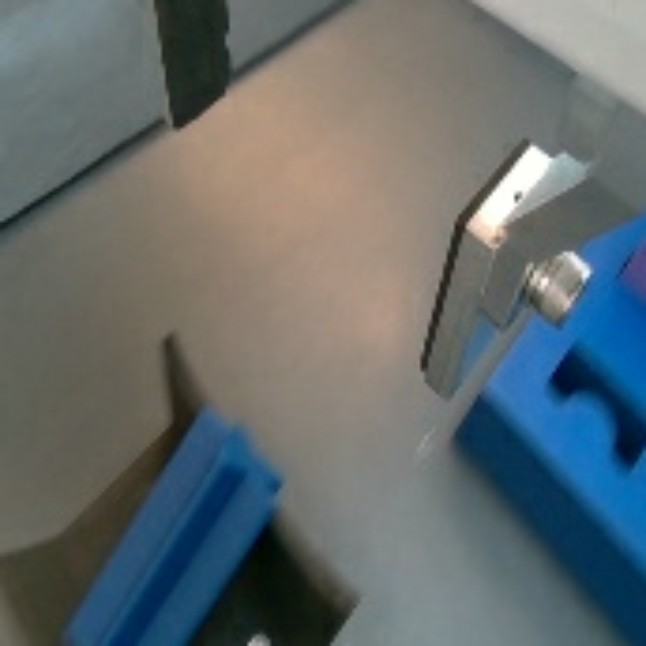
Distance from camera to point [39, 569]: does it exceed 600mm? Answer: nope
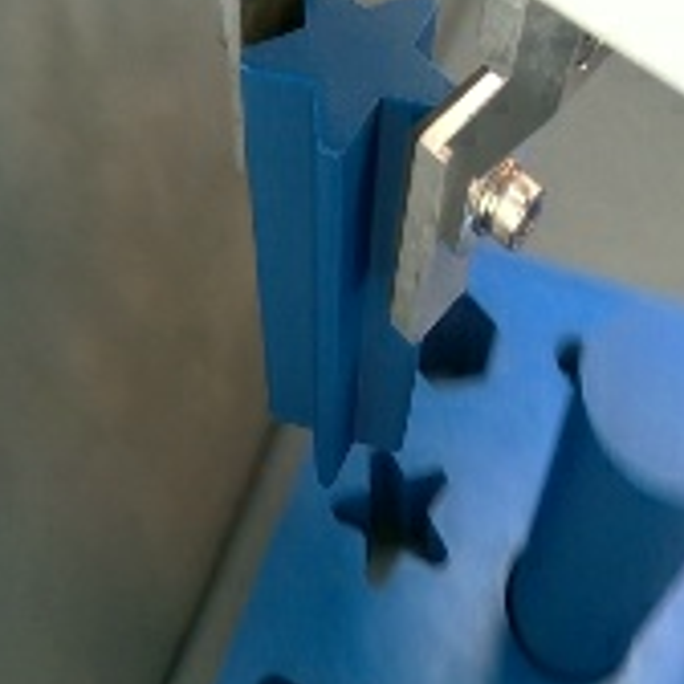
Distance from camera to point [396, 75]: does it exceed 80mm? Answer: yep
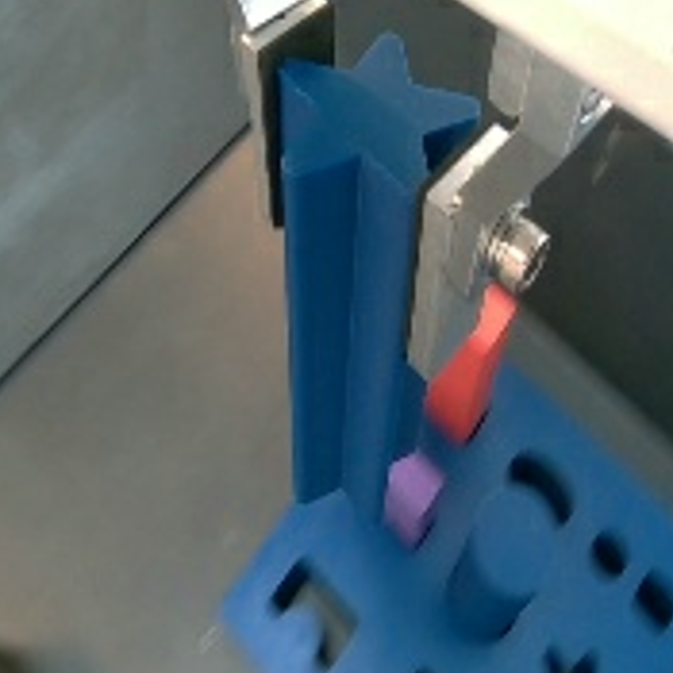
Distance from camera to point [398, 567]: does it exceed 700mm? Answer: nope
